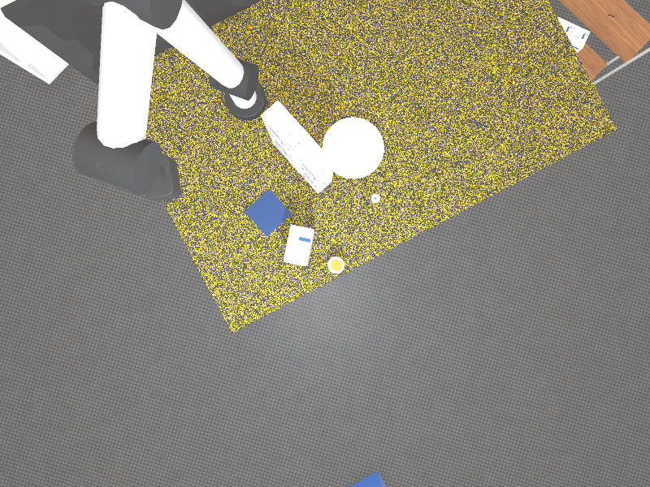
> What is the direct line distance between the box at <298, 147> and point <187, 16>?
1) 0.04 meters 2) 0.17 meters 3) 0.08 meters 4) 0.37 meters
4)
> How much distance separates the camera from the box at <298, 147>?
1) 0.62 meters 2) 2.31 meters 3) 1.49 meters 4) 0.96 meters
4)
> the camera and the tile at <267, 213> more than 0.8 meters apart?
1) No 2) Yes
2)
